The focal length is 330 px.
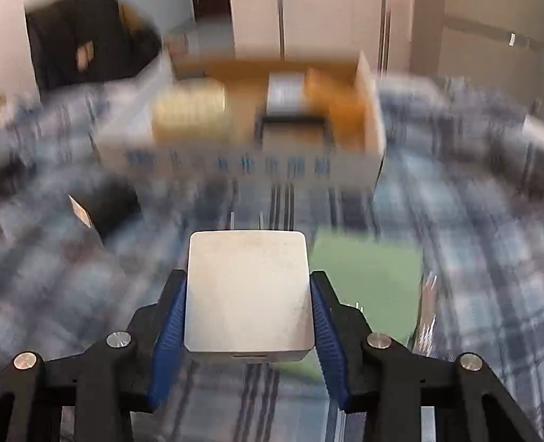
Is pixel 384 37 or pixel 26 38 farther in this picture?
pixel 26 38

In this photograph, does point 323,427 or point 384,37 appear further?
point 384,37

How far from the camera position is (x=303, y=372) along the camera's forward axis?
0.15 m

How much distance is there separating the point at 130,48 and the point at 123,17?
15.6cm

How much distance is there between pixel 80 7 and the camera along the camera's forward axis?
0.99 metres

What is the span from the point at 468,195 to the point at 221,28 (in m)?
3.89

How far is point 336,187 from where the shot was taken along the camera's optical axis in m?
0.24

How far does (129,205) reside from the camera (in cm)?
21.5

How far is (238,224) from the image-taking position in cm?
22.2

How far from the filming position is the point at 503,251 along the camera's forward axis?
0.20 m

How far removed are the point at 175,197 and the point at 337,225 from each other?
0.12 metres

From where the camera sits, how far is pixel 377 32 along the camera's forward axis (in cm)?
135.8

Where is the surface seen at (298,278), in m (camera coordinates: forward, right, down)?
(0.114, 0.009, 0.021)

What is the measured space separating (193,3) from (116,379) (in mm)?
4631

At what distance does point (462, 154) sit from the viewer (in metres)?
0.26

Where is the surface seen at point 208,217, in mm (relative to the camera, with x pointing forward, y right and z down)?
(227, -45, -2)

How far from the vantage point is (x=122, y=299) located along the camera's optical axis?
17.9 centimetres

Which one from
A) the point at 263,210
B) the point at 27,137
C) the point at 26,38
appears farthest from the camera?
the point at 26,38

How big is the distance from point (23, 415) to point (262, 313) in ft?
0.26

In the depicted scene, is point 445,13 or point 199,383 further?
point 445,13

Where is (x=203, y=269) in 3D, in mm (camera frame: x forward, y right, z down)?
(113, -24, 18)

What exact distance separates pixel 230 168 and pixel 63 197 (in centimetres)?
15.0

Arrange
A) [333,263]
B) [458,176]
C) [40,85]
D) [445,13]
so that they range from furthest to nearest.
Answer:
[40,85]
[445,13]
[458,176]
[333,263]
